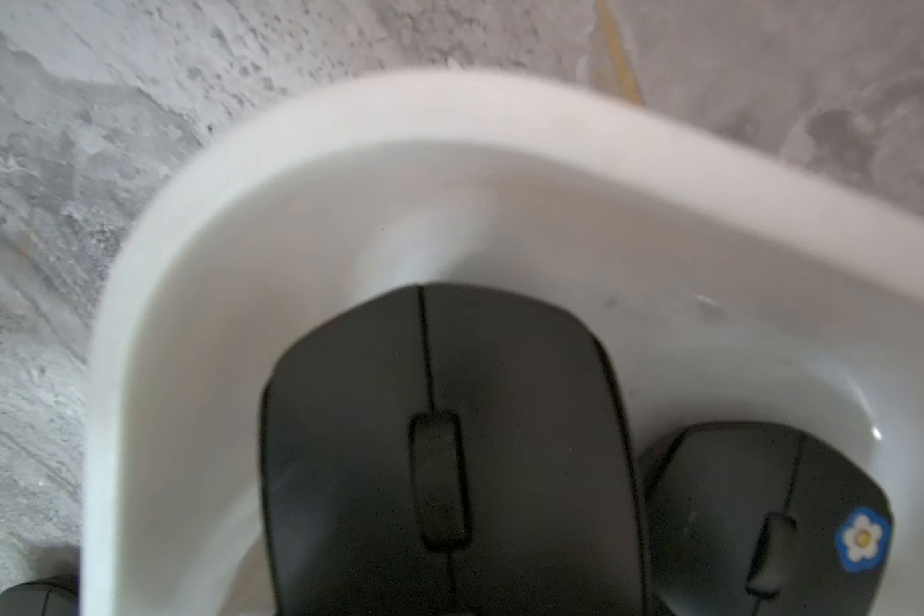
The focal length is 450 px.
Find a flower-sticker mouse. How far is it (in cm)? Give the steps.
Location: (863, 531)
Endpoints: (851, 571), (871, 509)
Size in pixels = √((871 − 851)² + (571 − 509)²) = 65 px
Physical size ≈ 1.3 cm
Distance from the camera = focal length × physical size ÷ size in pixels = 450 × 1.3 ÷ 65 = 9.0 cm
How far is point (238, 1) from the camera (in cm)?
10.0
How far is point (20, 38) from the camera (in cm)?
11.1
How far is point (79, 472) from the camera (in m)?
0.158
